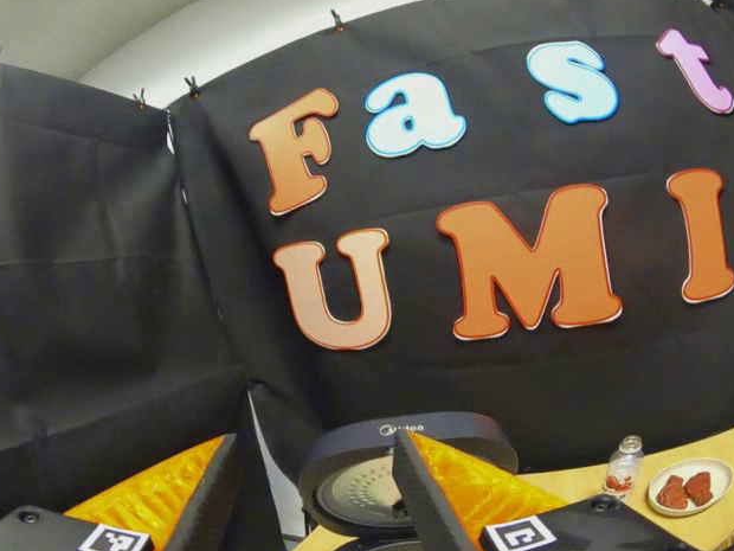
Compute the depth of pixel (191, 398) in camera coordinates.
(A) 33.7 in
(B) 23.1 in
(A)

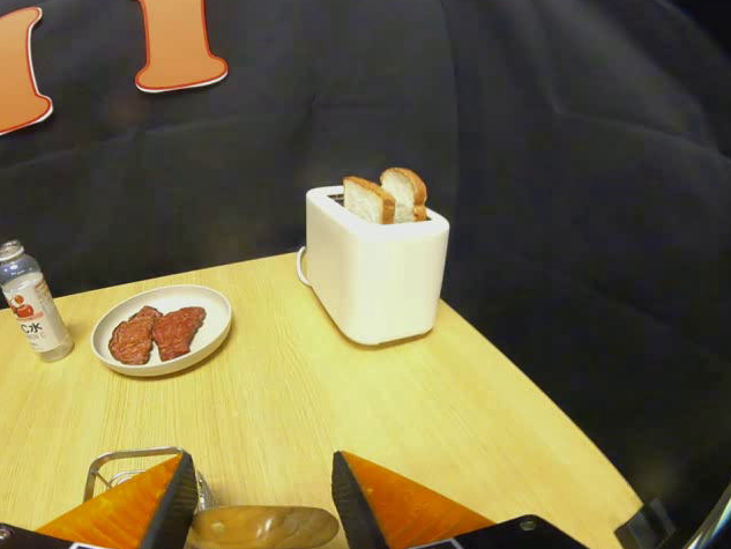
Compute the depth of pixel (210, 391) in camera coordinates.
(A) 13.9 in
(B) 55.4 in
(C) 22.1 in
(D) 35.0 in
(A)

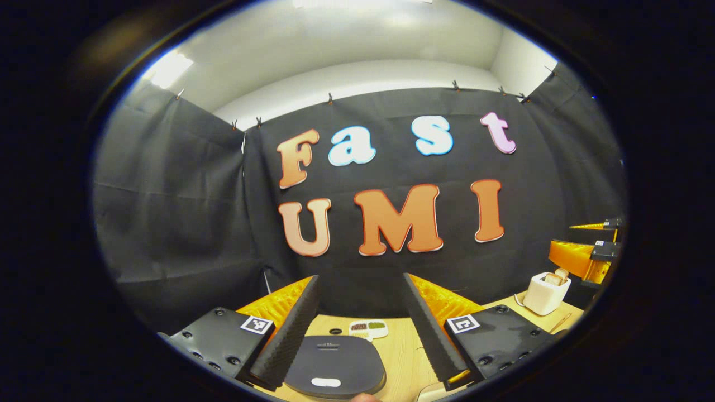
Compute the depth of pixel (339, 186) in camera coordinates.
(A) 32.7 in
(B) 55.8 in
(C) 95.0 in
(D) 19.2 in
(A)

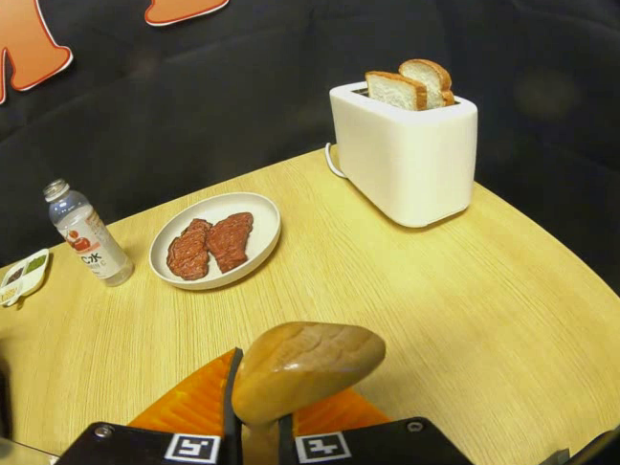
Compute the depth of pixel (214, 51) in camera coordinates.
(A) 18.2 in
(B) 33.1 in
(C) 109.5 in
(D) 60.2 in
(A)

